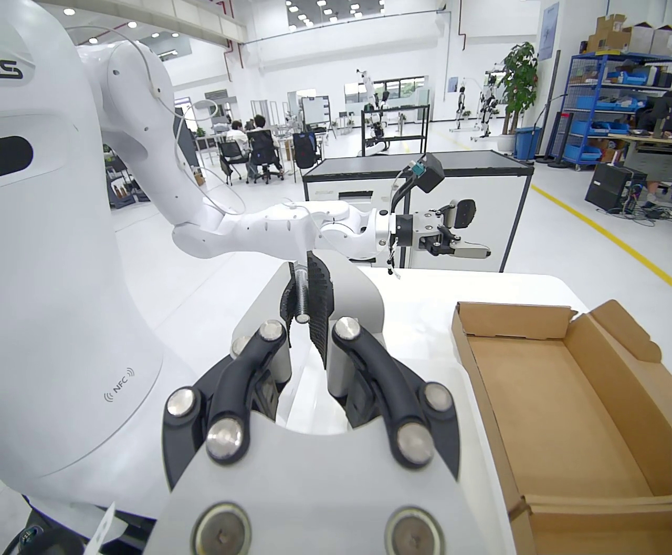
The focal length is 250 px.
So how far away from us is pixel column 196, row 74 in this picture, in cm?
568.1

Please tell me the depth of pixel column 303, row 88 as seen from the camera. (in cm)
595.4

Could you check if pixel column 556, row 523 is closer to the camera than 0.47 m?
Yes

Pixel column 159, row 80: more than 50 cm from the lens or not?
No

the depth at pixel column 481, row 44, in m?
4.964

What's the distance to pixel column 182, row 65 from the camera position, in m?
5.605

